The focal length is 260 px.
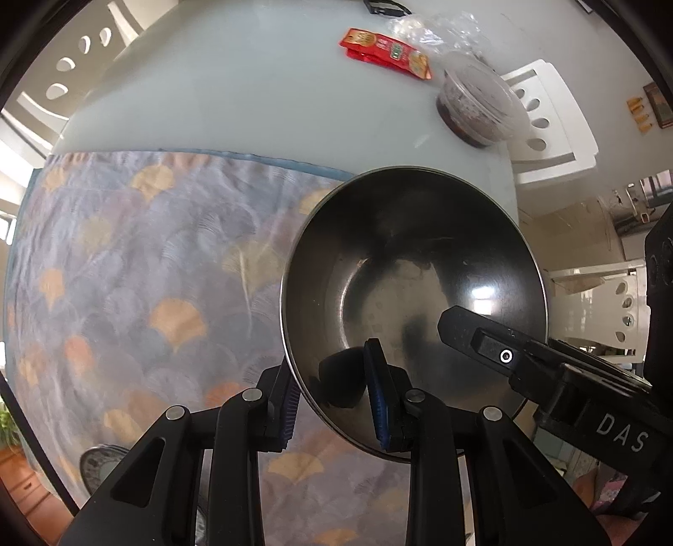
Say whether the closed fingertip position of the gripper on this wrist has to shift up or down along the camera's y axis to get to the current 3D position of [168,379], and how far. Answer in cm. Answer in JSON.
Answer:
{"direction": "down", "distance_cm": 6.1}

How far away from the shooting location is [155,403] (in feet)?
0.66

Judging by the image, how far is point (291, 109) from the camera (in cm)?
25.7

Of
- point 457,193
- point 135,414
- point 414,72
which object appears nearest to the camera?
point 457,193

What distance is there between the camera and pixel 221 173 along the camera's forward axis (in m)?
0.23

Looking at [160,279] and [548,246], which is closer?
[160,279]

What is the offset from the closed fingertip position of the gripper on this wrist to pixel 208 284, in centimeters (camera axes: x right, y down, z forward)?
(-11.7, -3.4, 9.5)

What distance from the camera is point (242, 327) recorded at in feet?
0.75

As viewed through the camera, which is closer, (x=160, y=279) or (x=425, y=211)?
(x=425, y=211)

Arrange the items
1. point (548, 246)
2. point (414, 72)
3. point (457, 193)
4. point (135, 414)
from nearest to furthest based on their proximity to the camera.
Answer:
point (457, 193), point (135, 414), point (414, 72), point (548, 246)

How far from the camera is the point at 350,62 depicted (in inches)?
11.42

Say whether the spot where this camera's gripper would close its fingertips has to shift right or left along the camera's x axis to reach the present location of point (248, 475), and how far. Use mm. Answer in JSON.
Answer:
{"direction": "left", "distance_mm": 20}

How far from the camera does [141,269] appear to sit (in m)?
0.21

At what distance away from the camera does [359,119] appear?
27.8cm

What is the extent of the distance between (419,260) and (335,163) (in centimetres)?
17.6

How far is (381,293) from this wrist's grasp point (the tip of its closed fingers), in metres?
0.04

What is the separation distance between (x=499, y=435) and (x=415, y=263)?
108 millimetres

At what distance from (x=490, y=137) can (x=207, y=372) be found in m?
0.47

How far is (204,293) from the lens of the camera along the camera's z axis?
0.736ft

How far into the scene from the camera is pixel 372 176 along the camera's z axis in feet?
0.38

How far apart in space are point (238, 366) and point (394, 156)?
0.29 m

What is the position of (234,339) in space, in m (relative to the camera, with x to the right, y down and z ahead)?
(-0.092, 0.051, 0.225)

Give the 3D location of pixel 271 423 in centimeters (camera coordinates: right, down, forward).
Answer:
(-1.9, 4.2, 6.9)

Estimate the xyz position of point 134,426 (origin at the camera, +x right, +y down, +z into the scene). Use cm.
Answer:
(-21.7, 15.6, 19.0)

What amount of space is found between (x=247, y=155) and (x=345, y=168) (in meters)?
0.11

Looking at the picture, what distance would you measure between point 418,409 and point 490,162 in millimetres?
426
